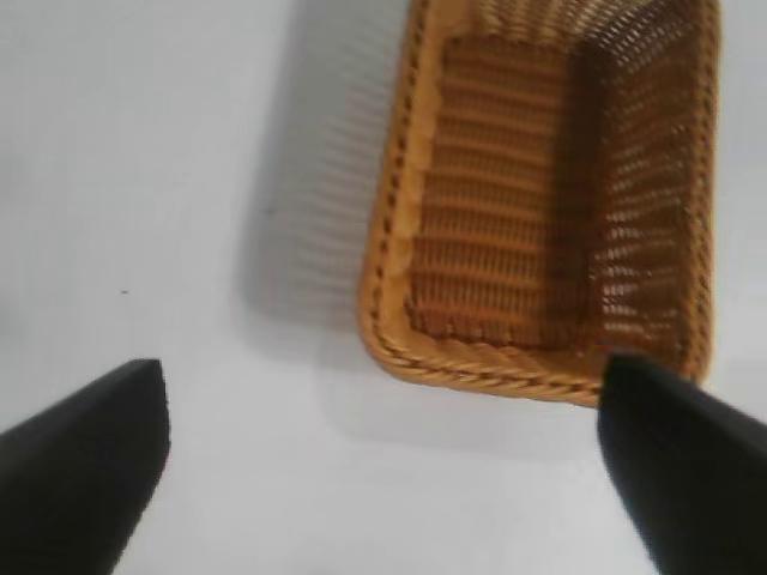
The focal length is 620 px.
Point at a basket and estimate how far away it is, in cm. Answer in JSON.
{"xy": [539, 242], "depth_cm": 40.7}
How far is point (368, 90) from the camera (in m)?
0.416
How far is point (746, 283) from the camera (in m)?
0.435
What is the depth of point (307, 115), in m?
0.406
